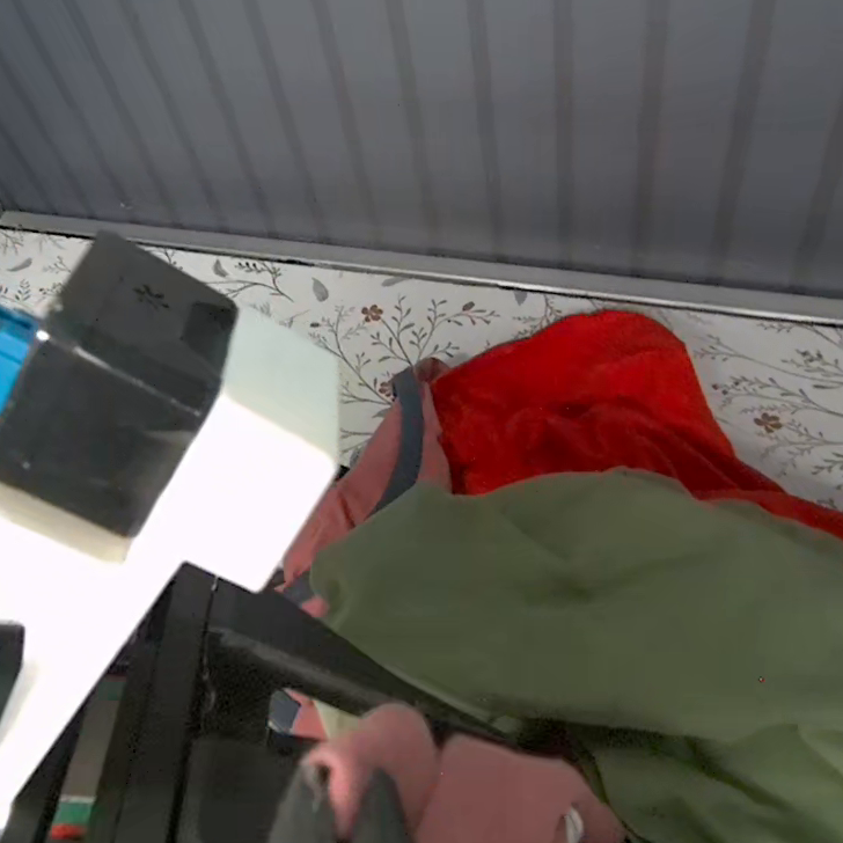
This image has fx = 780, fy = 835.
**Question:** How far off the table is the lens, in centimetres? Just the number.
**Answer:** 47

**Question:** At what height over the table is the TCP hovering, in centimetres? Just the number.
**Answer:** 36

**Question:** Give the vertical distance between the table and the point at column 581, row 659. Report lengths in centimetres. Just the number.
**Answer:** 18

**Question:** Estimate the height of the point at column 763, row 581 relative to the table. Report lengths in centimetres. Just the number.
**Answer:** 17

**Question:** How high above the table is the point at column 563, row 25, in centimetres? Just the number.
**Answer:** 19

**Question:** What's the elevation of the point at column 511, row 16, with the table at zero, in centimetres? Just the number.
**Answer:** 20

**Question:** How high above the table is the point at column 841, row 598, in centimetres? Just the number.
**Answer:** 17

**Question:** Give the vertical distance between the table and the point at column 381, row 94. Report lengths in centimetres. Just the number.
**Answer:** 14

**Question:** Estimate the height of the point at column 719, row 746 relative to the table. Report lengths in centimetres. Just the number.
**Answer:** 16

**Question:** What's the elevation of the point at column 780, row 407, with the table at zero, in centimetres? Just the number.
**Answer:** 0

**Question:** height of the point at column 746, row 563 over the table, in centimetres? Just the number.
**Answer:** 17

